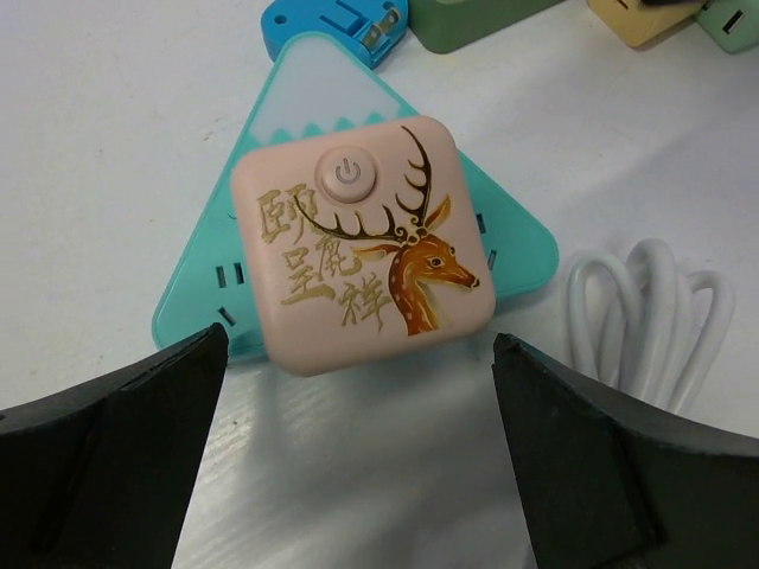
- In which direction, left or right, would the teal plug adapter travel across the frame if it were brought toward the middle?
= left
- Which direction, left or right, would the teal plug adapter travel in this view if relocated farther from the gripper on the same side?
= right
